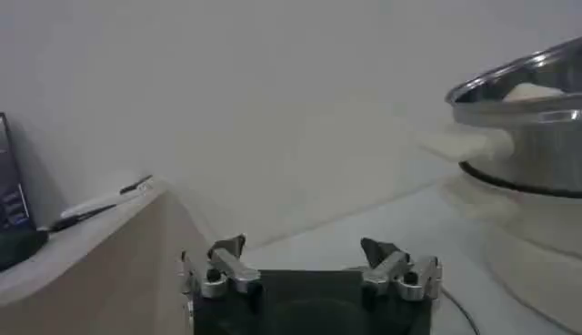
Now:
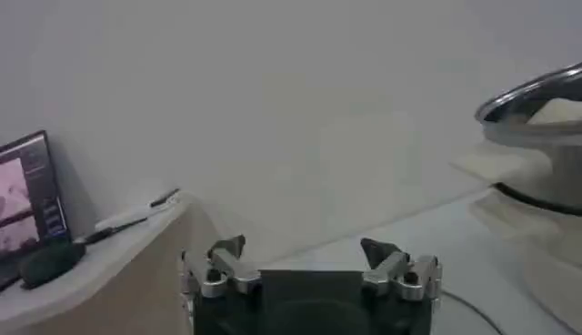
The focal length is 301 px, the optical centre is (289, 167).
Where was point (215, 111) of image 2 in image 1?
[188, 94]
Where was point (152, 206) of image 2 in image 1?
[122, 192]
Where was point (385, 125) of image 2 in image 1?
[361, 110]
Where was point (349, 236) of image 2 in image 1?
[327, 222]
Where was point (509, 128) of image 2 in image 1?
[475, 108]
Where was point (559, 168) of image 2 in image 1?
[520, 147]
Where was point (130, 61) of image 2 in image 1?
[96, 39]
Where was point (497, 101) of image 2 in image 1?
[468, 85]
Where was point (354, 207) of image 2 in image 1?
[330, 193]
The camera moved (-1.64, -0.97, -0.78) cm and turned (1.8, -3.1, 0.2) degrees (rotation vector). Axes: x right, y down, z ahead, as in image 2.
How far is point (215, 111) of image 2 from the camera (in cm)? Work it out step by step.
Same point in image 1: (188, 94)
Lens distortion: small
Corrected for the turn = (188, 94) rotated by (-1.8, 3.1, -0.2) degrees = (206, 105)
Disparity in x = 206 − 215 = -9 px, too small to triangulate
Depth ≈ 60.1 cm
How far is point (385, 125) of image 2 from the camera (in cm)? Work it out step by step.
Same point in image 1: (361, 110)
Lens distortion: small
Corrected for the turn = (361, 110) rotated by (-1.8, 3.1, -0.2) degrees = (378, 119)
Disparity in x = 378 − 385 = -7 px, too small to triangulate
Depth ≈ 59.5 cm
